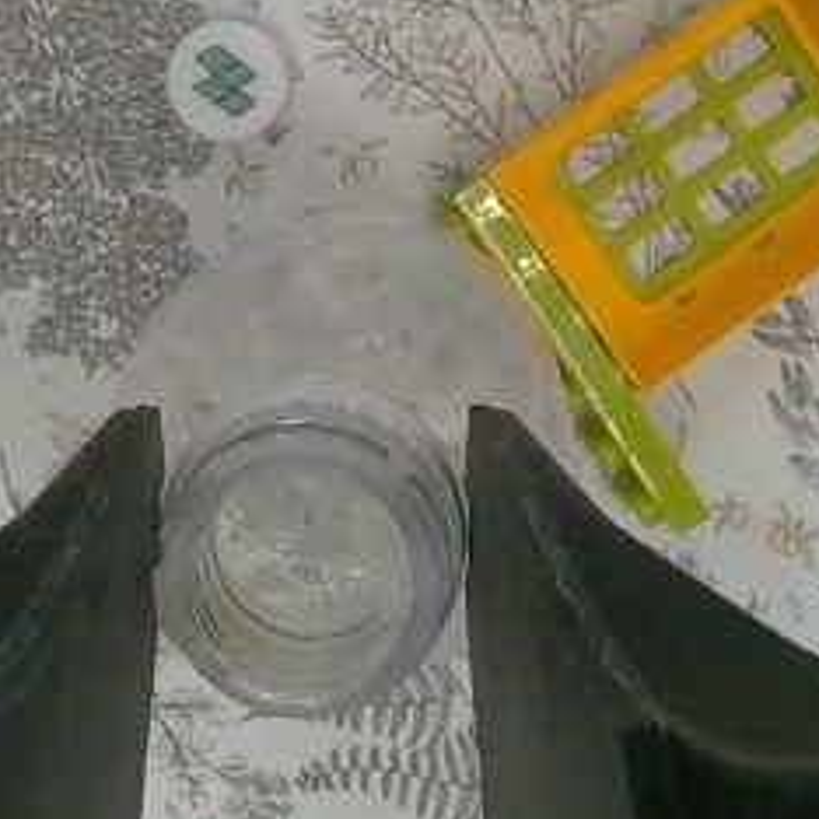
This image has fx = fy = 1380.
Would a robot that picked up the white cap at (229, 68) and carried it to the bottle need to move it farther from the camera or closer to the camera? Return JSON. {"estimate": "closer"}
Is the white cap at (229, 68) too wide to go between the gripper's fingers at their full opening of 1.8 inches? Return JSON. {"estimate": false}
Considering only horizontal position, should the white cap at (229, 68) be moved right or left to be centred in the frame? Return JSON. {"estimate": "right"}
